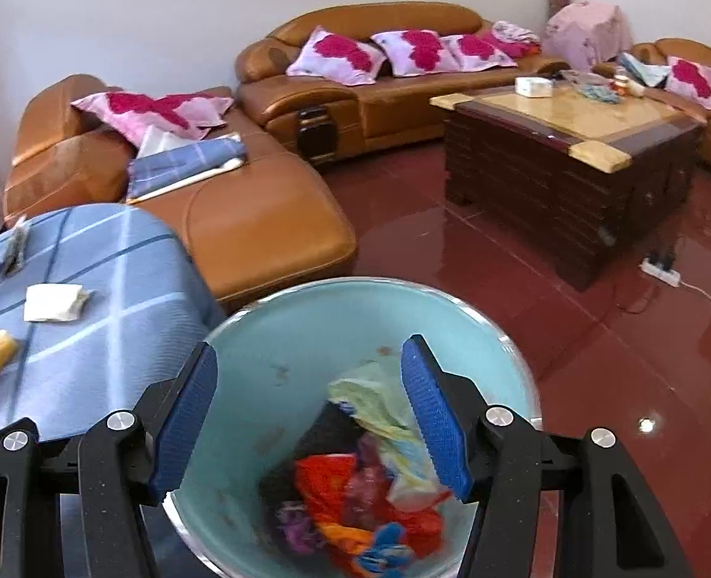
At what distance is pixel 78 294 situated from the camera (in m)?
0.257

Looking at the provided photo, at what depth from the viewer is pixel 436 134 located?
79.06 inches

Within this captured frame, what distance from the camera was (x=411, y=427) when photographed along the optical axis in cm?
31.3

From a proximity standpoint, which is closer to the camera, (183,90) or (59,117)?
(59,117)

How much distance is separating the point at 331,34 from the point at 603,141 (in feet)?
5.730

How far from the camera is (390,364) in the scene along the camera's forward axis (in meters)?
0.328

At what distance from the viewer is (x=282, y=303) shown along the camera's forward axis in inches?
10.98

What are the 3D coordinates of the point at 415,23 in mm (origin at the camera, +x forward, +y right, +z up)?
(2165, 486, 1817)

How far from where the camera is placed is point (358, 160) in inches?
77.83

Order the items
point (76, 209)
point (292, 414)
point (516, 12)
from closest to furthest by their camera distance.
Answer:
point (292, 414) < point (76, 209) < point (516, 12)

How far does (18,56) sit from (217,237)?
7.594 ft

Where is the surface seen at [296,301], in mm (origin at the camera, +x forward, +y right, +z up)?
(283, -44, -9)

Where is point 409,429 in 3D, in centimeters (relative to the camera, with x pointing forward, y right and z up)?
(30.9, 4.8, -12.1)

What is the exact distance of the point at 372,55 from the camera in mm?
1968

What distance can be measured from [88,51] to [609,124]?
2.802m

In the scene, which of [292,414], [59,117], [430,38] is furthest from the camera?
[430,38]

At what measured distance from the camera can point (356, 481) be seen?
28.1cm

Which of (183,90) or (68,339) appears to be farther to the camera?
(183,90)

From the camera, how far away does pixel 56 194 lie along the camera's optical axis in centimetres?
87.5

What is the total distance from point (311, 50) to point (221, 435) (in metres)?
2.191

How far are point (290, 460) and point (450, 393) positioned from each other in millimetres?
278

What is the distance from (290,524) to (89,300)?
256mm

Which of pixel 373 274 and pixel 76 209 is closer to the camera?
pixel 76 209
